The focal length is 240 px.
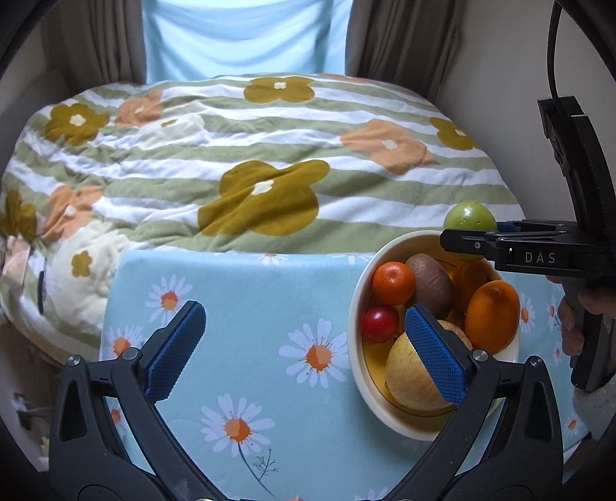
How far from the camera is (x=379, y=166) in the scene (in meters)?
0.558

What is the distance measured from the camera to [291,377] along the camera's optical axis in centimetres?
16.8

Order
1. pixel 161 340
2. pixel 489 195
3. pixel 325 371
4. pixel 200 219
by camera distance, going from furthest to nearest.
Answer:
1. pixel 489 195
2. pixel 200 219
3. pixel 325 371
4. pixel 161 340

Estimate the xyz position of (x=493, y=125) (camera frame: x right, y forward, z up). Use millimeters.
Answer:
(831, 724, 489)

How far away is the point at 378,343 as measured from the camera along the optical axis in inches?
6.77

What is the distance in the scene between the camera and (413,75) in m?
1.011

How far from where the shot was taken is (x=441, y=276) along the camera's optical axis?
0.181m

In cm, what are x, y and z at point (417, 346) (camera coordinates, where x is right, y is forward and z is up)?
(5.3, 9.6, -5.3)

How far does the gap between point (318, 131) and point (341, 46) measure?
81.8 cm

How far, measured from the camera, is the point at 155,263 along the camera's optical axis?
0.679ft

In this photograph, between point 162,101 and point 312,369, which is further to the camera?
point 162,101

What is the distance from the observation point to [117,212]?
45.8cm

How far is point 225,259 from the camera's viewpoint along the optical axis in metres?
0.222

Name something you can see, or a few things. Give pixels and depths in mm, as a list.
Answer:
- light blue daisy cloth (246, 328): 187 mm
- red fruit (380, 323): 169 mm
- yellow apple (410, 376): 121 mm
- cream bowl (356, 308): 169 mm
- kiwi (431, 283): 178 mm
- green-striped floral quilt (270, 166): 553 mm

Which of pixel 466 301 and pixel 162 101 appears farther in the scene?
pixel 162 101

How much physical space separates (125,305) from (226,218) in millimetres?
300

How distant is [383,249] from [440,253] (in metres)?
0.078

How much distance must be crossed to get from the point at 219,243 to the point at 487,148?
1.136 m
